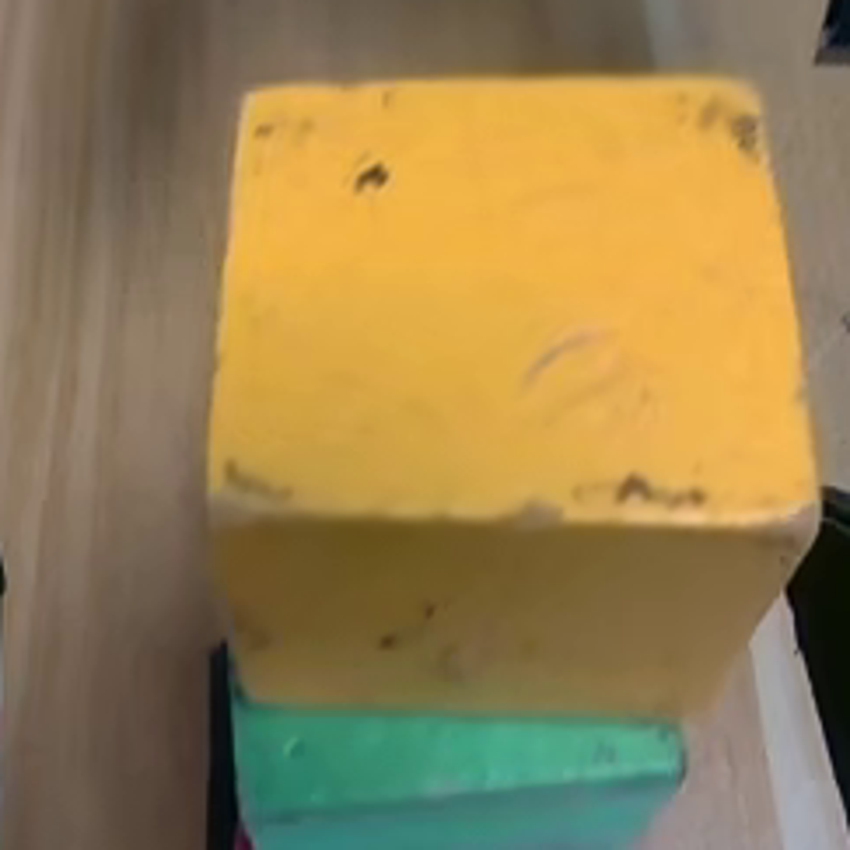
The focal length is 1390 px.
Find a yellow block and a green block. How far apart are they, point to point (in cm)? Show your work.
Yellow block: pixel (512, 480), depth ≈ 9.3 cm
Green block: pixel (348, 795), depth ≈ 12.3 cm
Gap in the image plane ≈ 2.9 cm
Depth gap = 12.3 - 9.3 = 3.0 cm
Distance = √(gap in the image plane² + depth gap²) = √(2.9² + 3.0²) = 4.2 cm
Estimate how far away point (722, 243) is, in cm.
9.9
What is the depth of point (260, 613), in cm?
11.0
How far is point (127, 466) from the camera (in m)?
0.228
